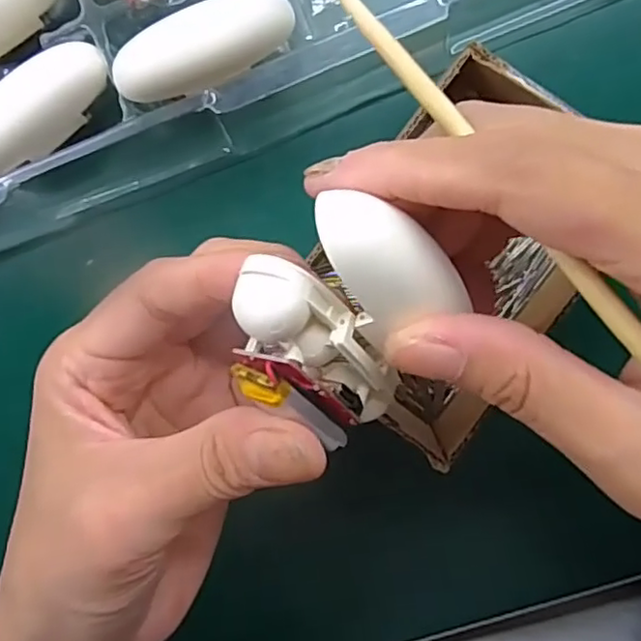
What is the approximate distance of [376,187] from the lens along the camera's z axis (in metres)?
0.135

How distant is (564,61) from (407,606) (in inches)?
10.34

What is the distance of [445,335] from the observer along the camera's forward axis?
138mm

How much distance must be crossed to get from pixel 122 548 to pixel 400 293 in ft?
0.288

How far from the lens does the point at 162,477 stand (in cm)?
15.5

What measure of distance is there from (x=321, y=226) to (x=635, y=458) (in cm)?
7.8

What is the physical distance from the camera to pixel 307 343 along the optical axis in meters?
0.146

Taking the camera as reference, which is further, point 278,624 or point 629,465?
point 278,624

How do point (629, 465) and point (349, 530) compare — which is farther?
point (349, 530)

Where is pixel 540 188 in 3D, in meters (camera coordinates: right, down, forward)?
(0.042, -0.026, 0.121)

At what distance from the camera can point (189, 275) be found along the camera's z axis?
157mm

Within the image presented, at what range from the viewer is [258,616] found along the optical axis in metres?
0.314

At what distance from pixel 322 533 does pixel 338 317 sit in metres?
0.220

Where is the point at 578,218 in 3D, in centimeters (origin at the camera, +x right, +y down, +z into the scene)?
(4.8, -2.0, 12.1)

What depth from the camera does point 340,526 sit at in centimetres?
34.1

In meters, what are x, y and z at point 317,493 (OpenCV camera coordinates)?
(-0.003, 0.085, 0.339)

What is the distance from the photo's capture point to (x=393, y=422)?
0.726 ft

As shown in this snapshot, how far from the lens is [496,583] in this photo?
343 mm
